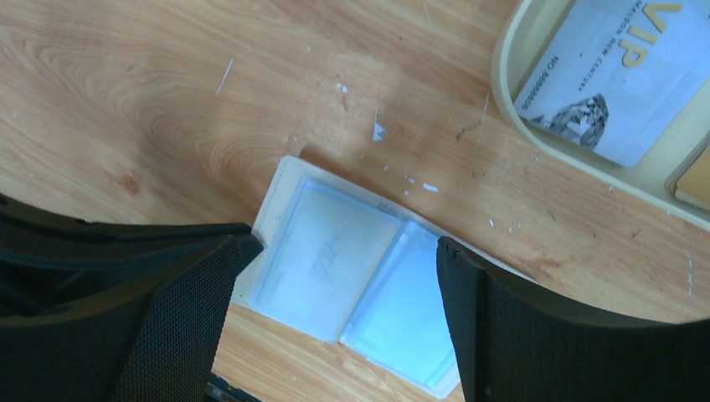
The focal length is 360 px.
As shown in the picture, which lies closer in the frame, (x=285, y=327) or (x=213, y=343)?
(x=213, y=343)

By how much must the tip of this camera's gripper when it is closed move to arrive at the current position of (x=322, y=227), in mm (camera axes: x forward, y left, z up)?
(55, 10, 4)

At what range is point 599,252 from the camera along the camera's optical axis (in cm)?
18.9

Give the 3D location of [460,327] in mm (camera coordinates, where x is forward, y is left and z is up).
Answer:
(116, -35, -42)

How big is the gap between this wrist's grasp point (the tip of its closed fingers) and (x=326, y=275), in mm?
69

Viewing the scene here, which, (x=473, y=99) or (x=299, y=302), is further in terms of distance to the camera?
(x=299, y=302)

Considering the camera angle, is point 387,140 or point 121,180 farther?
point 121,180

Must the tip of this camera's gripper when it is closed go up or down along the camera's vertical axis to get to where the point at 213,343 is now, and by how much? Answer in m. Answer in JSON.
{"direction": "down", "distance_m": 0.030}

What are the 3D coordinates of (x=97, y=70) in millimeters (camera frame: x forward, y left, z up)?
(222, 158, 80)

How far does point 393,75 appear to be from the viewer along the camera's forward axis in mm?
186

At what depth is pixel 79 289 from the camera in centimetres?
14.7

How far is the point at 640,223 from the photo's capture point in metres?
0.180

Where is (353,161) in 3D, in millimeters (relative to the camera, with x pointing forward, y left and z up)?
(204, -1, 21)

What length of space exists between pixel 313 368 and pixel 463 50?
0.739 ft

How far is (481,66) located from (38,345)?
0.186 meters

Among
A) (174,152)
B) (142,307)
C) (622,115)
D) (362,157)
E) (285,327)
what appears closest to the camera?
(142,307)

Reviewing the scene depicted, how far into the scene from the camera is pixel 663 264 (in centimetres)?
18.4

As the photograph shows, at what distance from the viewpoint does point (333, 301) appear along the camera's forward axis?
0.713 ft

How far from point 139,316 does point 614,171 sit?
19.6 cm

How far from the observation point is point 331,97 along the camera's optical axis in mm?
196

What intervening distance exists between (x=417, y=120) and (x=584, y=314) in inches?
5.32

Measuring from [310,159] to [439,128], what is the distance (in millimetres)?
74

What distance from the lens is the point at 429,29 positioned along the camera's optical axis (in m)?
0.175

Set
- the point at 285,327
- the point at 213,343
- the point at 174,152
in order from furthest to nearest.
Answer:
the point at 285,327 > the point at 174,152 > the point at 213,343

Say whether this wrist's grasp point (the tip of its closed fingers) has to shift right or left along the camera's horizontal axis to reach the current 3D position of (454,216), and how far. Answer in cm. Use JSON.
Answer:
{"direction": "right", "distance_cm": 6.3}

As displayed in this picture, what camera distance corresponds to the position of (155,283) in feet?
0.306

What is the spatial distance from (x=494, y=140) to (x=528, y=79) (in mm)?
33
